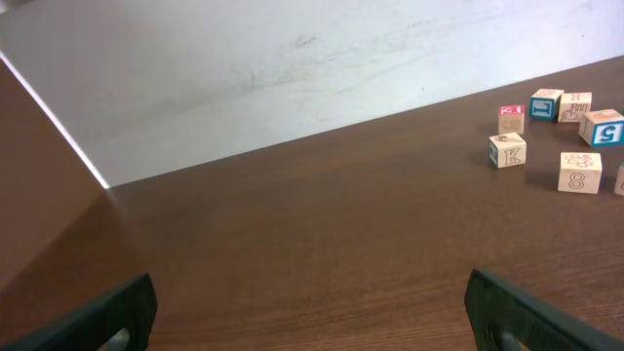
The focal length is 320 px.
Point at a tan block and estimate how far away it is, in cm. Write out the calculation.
Location: (581, 164)
Endpoints: (578, 192), (582, 153)
Span in the image = √((582 - 578)² + (192 - 153)²) = 39 px
Actual span ≈ 3.9 cm
Depth = focal length · actual span / span in the image = 320 · 3.9 / 39 = 32.0 cm
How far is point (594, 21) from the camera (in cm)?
51.2
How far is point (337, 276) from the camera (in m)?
0.32
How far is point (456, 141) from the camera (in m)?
0.46
